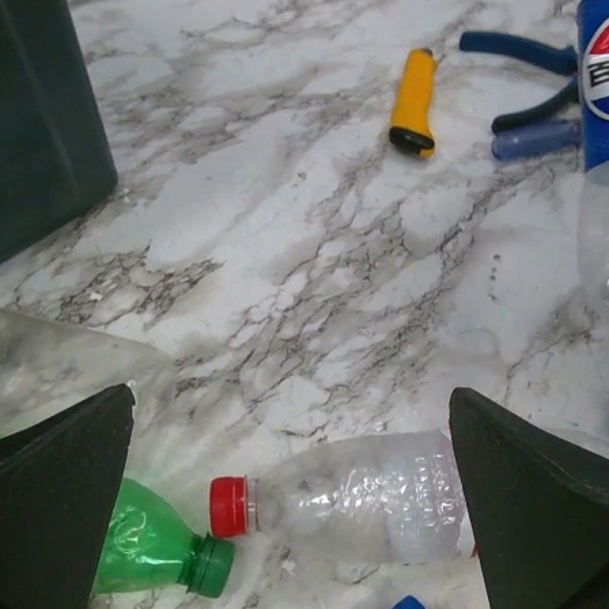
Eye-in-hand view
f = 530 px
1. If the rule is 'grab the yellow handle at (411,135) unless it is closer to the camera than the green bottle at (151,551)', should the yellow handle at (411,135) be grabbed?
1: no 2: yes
2
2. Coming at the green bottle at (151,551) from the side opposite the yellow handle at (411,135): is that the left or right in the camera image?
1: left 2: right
1
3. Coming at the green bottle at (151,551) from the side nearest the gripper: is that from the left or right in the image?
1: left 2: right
2
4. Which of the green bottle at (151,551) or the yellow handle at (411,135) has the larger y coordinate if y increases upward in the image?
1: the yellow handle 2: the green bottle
1
